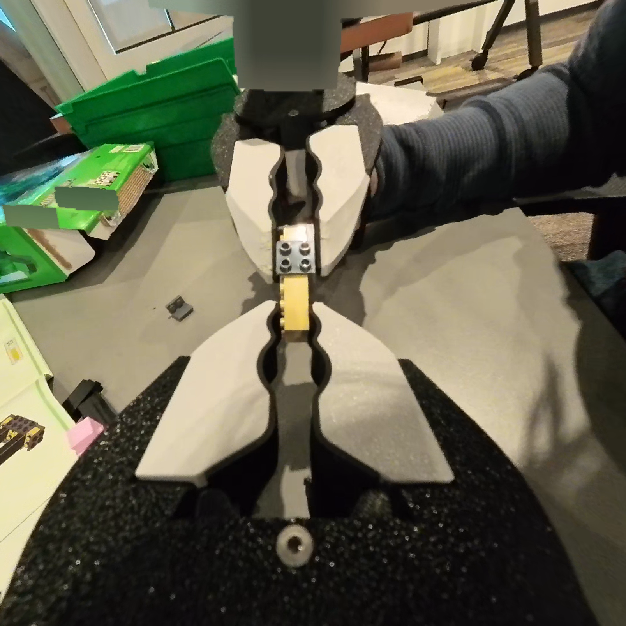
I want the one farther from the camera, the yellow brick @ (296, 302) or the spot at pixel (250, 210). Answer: spot at pixel (250, 210)
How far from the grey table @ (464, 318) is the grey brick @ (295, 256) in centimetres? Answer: 13.4
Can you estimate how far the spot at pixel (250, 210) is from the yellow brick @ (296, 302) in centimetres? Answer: 5.4
